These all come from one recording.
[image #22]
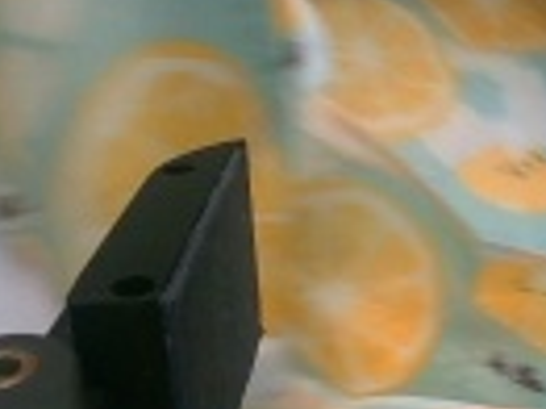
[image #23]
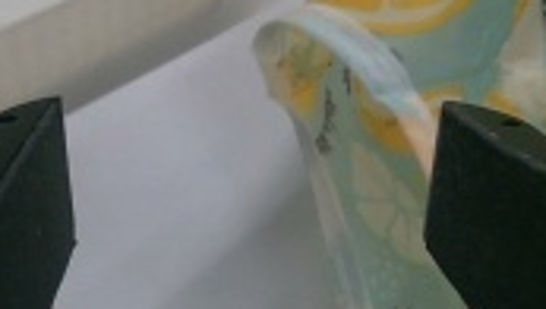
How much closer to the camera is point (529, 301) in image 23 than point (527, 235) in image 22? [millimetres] 121 millimeters
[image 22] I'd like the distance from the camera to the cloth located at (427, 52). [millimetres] about 227 millimeters
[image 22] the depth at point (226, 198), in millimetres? about 104 millimeters
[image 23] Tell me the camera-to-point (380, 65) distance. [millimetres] about 137 millimeters
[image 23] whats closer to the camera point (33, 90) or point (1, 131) point (1, 131)
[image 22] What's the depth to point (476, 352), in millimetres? about 199 millimeters
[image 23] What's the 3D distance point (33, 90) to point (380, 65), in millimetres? about 124 millimeters
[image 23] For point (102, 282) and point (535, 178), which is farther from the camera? point (102, 282)
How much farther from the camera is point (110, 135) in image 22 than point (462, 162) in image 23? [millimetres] 88 millimeters
